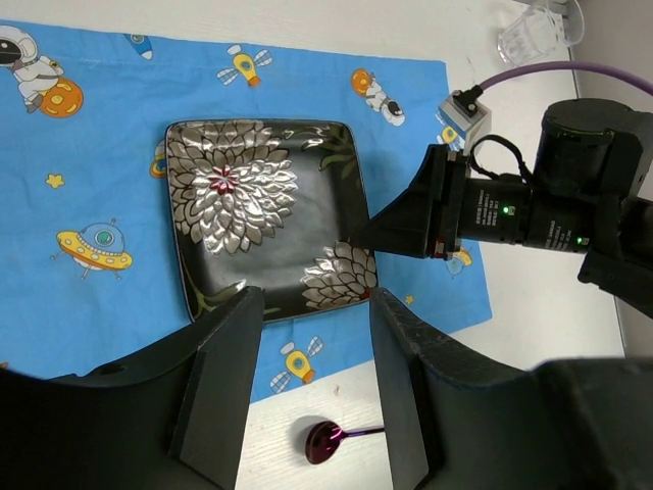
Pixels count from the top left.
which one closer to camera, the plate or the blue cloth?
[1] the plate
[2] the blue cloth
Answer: 2
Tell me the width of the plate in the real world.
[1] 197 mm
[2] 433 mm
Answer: 1
